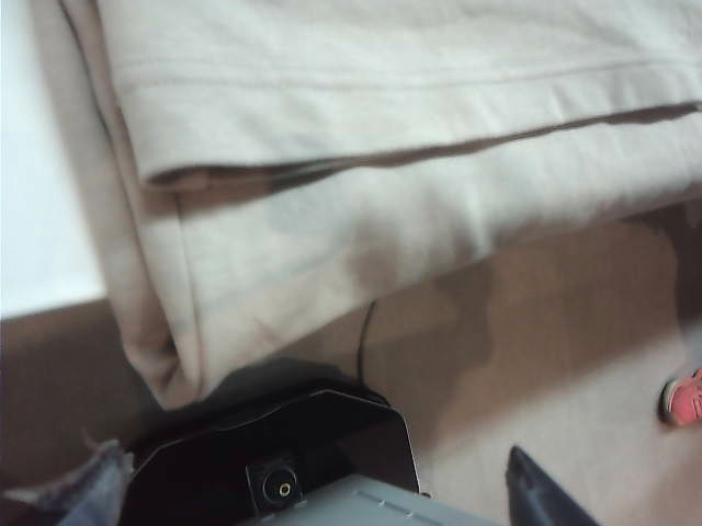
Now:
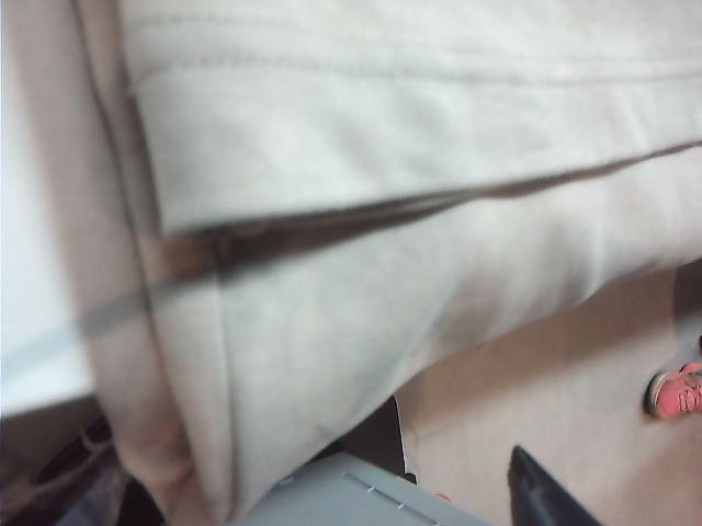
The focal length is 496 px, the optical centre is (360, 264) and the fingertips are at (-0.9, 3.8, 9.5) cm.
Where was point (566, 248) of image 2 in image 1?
[444, 205]
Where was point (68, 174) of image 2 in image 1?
[85, 157]
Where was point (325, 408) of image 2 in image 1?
[260, 306]
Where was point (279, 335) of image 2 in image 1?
[222, 254]
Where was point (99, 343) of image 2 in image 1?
[108, 260]
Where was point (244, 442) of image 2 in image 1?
[203, 320]
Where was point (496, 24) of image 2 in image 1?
[358, 52]
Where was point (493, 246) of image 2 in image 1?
[377, 200]
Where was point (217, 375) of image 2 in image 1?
[181, 275]
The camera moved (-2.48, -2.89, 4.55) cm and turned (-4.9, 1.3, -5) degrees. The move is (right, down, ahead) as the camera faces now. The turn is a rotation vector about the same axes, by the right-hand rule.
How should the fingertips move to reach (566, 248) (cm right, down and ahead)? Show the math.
Match in image 1: (444, 205)
Lens distortion: small
With the camera's turn undone = (444, 205) rotated by (4.9, -1.3, 5) degrees = (440, 169)
Parallax in x = 440 - 566 = -126 px
Pixels from centre = 440 - 360 = 80 px
Depth = (focal length * move right - pixels from centre * move ahead) / parallax = (496 * (-2.48) - 80 * 4.55) / (-126) = (-1230.08 - 364) / (-126) = -1594.08 / (-126) = 12.7 cm
Right of the camera = (x - centre x) * depth / focal length = (566 - 360) * 12.7 / 496 = 5.3 cm
Down from the camera = (y - centre y) * depth / focal length = (248 - 264) * 12.7 / 496 = -0.4 cm
From the fingertips = (right, down, depth) - fingertips = (5.3, -0.4, 12.7) - (-0.9, 3.8, 9.5) = (6.2, -4.2, 3.2) cm
Between the fingers? no
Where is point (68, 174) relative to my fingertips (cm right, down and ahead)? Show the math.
Match in image 1: (85, 157)
Lens distortion: small
With the camera's turn undone = (85, 157) rotated by (4.9, -1.3, 5) degrees = (76, 85)
Parallax in y = 85 - 174 = -89 px
Pixels from centre = 85 - 264 = -179 px
Depth = (focal length * move down - pixels from centre * move ahead) / parallax = (496 * (-2.89) - (-179) * 4.55) / (-89) = (-1433.44 - (-814.45)) / (-89) = -618.99 / (-89) = 7.0 cm
Right of the camera = (x - centre x) * depth / focal length = (68 - 360) * 7.0 / 496 = -4.1 cm
Down from the camera = (y - centre y) * depth / focal length = (174 - 264) * 7.0 / 496 = -1.3 cm
From the fingertips = (right, down, depth) - fingertips = (-4.1, -1.3, 7.0) - (-0.9, 3.8, 9.5) = (-3.2, -5.1, -2.5) cm
Between the fingers? no
